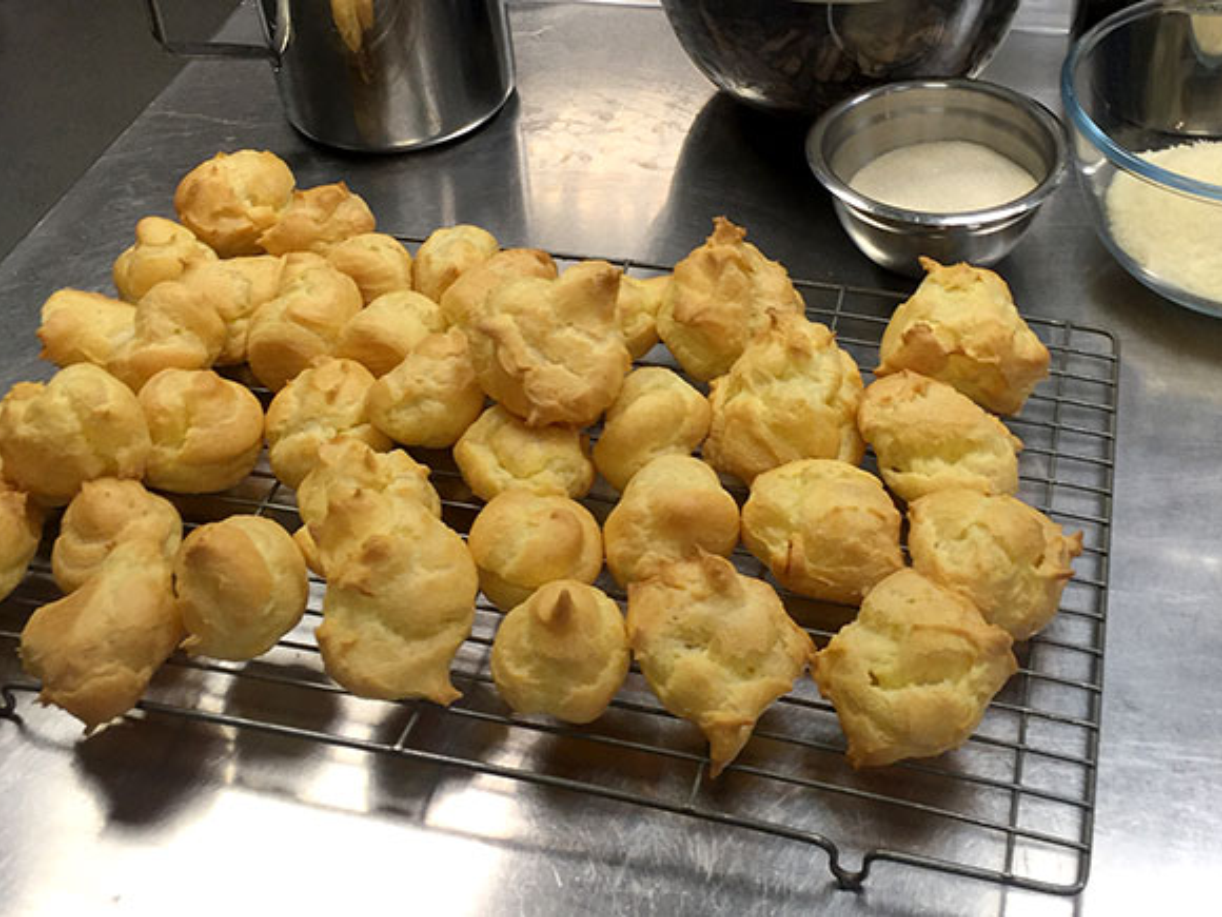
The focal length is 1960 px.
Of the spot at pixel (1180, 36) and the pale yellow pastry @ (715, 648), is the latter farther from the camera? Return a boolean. false
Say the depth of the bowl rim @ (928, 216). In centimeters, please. 88.9 cm
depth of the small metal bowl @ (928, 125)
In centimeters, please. 96.1 cm
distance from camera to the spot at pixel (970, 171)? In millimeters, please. 939 mm
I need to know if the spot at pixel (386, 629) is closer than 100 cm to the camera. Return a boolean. true
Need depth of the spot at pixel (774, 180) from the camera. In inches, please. 40.3 in
